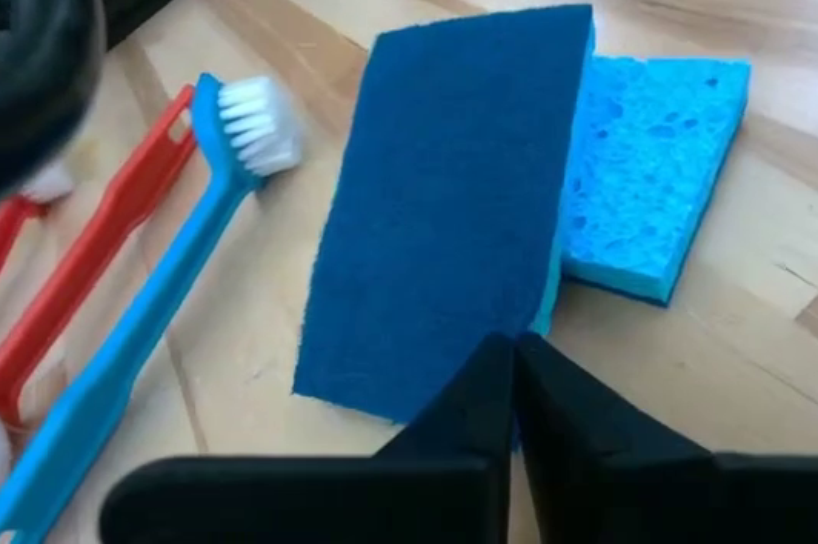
From the viewpoint of this photo, the blue sponge at <666, 105> is 11.9 cm away.
The breadth of the blue sponge at <666, 105> is about 2.9 cm.
